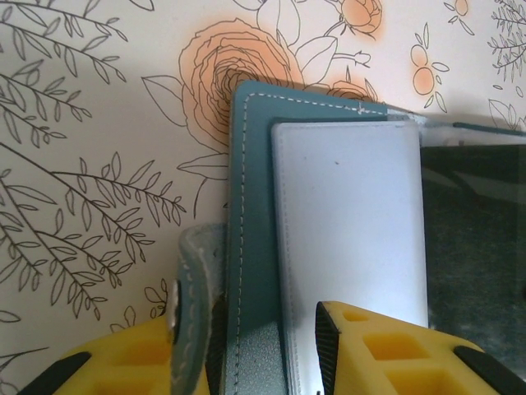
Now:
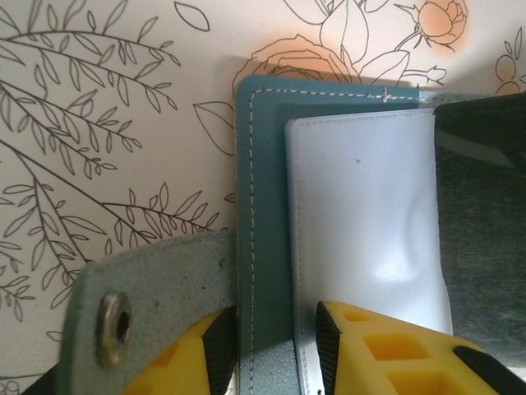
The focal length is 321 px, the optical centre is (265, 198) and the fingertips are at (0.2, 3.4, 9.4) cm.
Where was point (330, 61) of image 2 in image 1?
[268, 42]
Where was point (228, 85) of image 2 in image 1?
[175, 61]
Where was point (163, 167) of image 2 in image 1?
[115, 136]
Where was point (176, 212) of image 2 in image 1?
[129, 181]
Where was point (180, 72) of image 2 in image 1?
[127, 46]
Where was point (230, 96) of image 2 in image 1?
[177, 72]
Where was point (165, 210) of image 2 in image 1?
[118, 179]
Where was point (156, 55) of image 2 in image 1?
[103, 30]
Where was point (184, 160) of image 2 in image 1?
[135, 130]
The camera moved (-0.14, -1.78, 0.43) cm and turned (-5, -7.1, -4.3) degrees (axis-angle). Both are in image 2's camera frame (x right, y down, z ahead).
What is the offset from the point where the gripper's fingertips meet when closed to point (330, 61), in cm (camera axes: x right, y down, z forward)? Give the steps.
In image 1: (268, 42)
Lens distortion: small
Without the rotation = (268, 42) rotated by (5, 7.1, 4.3) degrees = (323, 6)
Shift in y = 6 - 61 = -55 px
Pixels from centre = 6 - 198 = -192 px
Depth = (focal length * move down - pixels from centre * move ahead) / shift = (321 * (-1.78) - (-192) * 0.43) / (-55) = (-571.38 - (-82.56)) / (-55) = -488.82 / (-55) = 8.9 cm
Right of the camera = (x - centre x) * depth / focal length = (330 - 265) * 8.9 / 321 = 1.8 cm
Down from the camera = (y - centre y) * depth / focal length = (61 - 198) * 8.9 / 321 = -3.8 cm
From the fingertips = (right, down, depth) - fingertips = (1.8, -3.8, 8.9) - (0.2, 3.4, 9.4) = (1.6, -7.2, -0.5) cm
Between the fingers? no
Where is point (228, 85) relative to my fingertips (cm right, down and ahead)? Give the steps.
In image 1: (175, 61)
Lens distortion: small
Without the rotation = (175, 61) rotated by (5, 7.1, 4.3) degrees = (225, 25)
Shift in y = 25 - 85 = -60 px
Pixels from centre = 25 - 198 = -173 px
Depth = (focal length * move down - pixels from centre * move ahead) / shift = (321 * (-1.78) - (-173) * 0.43) / (-60) = (-571.38 - (-74.39)) / (-60) = -496.99 / (-60) = 8.3 cm
Right of the camera = (x - centre x) * depth / focal length = (228 - 265) * 8.3 / 321 = -1.0 cm
Down from the camera = (y - centre y) * depth / focal length = (85 - 198) * 8.3 / 321 = -2.9 cm
From the fingertips = (right, down, depth) - fingertips = (-1.0, -2.9, 8.3) - (0.2, 3.4, 9.4) = (-1.2, -6.3, -1.1) cm
Between the fingers? no
